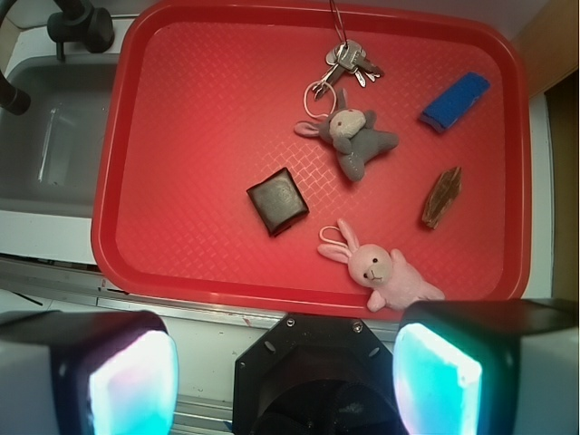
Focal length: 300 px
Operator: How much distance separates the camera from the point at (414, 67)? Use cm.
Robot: Roughly 29.9 centimetres.
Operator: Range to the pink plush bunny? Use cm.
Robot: Roughly 25.1 centimetres.
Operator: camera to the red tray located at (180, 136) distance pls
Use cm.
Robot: Roughly 30.0 centimetres.
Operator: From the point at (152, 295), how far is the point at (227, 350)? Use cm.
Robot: Roughly 8.7 centimetres.
